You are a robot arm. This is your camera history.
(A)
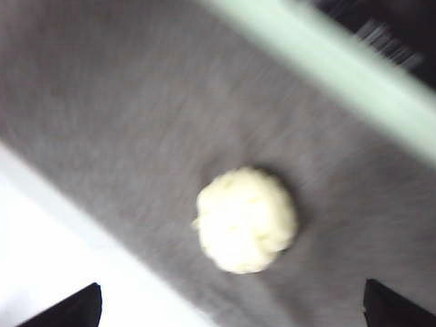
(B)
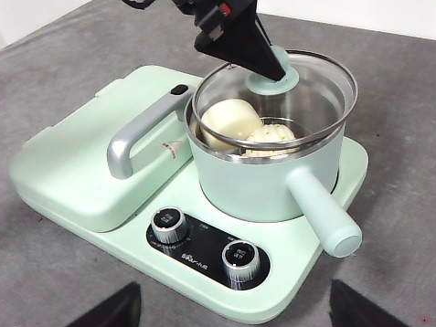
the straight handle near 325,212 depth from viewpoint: 32.5 centimeters.
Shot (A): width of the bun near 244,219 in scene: 5.5 centimeters.
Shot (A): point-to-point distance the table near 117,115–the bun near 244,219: 11.0 centimeters.
